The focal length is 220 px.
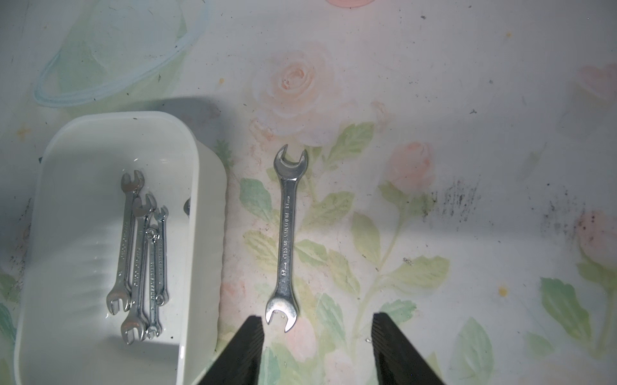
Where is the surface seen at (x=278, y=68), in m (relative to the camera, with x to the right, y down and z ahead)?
(-0.036, -0.137, 0.247)

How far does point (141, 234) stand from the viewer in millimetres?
249

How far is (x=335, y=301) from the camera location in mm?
212

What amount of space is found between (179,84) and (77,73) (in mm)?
167

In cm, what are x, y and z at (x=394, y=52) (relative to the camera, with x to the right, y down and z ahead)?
(8.9, -14.2, 22.7)

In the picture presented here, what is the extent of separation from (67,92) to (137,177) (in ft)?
0.590

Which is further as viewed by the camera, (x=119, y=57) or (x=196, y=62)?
(x=119, y=57)

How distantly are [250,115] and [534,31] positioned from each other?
0.959 ft

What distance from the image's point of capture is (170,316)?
0.236m

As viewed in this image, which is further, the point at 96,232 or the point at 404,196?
the point at 96,232

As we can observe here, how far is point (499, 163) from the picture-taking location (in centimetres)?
20.1

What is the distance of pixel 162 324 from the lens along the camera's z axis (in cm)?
23.6

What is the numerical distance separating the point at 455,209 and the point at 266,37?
0.882ft

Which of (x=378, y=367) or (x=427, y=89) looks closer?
(x=378, y=367)

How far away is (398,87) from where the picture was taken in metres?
0.223

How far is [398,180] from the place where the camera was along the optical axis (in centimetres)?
21.3

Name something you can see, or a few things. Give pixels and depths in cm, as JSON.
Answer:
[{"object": "box", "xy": [197, 173], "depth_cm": 17.6}]

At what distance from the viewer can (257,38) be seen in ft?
0.837
